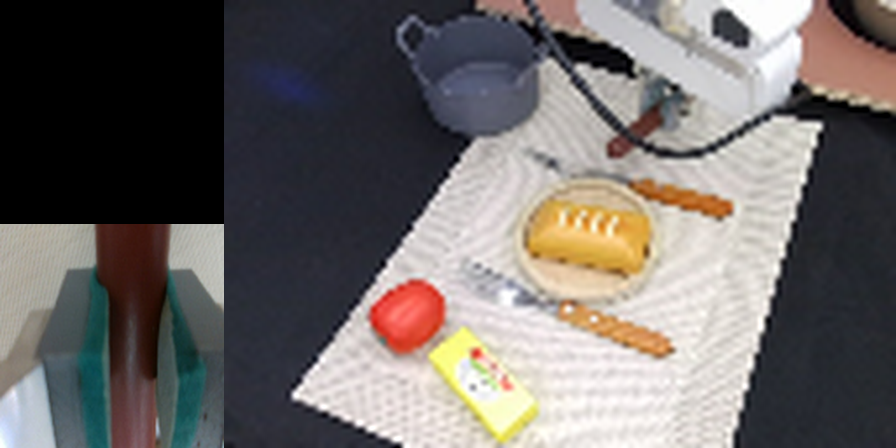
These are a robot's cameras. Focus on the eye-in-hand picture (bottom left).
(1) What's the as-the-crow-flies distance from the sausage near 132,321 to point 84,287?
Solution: My estimate is 1.9 centimeters.
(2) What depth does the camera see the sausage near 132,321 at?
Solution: Looks like 7.7 centimeters.
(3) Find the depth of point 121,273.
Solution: Roughly 7.2 centimeters from the viewpoint.
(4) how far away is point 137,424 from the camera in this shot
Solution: Depth: 9.3 centimeters.
